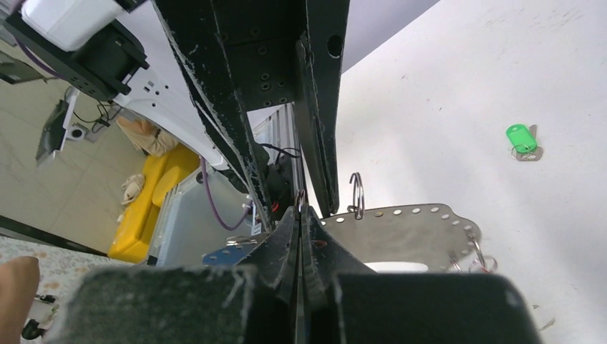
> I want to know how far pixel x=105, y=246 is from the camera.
Roughly 258.2 cm.
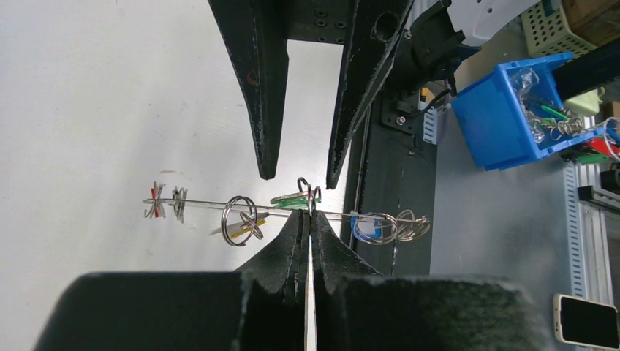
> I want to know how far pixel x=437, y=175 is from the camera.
Roughly 52.6 cm.
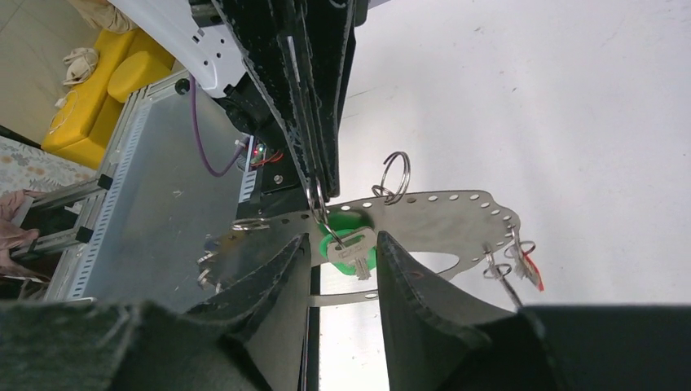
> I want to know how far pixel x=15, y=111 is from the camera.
Roughly 212.4 cm.
